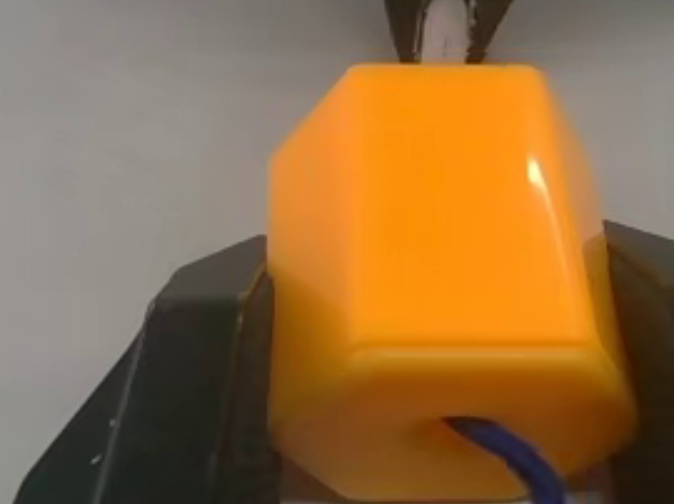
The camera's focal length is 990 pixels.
Q1. I'd like the distance from the camera to the yellow block @ [448, 285]. Give it in cm. Round it. Write numbers in words.
A1. Eight centimetres.

Q2. Do you think point [550, 143] or point [86, 205] is closer to the camera?
A2. Point [550, 143].

Q3. What's the camera depth reading for point [363, 263] in cm? Round it. Write numbers in words.
A3. Eight centimetres.

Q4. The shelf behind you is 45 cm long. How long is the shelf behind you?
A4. 45 cm

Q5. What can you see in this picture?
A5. A shiny orange block with flat sides and a blue cord coming out of a hole in it sits between dark gripper fingers, against a plain grey background.

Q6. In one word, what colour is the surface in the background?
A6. Grey

Q7. The yellow block @ [448, 285] and point [550, 143]: distance in cm? Round it. Write numbers in words.
A7. Two centimetres.

